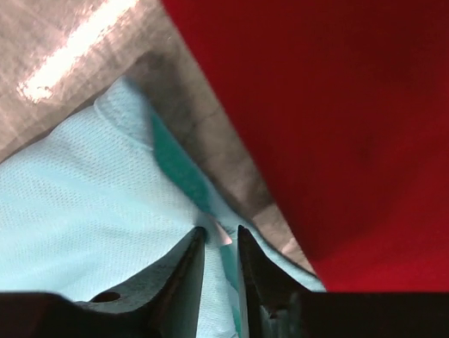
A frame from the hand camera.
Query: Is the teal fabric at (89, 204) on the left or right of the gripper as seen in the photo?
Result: left
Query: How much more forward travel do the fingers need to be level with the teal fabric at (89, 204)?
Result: 9 millimeters
